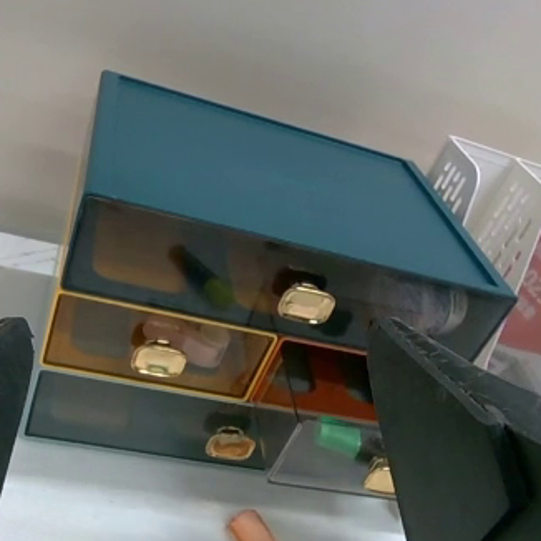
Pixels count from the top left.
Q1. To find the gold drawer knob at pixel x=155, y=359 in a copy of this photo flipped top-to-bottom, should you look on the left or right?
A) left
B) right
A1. A)

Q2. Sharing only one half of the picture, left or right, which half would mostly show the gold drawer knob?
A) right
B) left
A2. B)

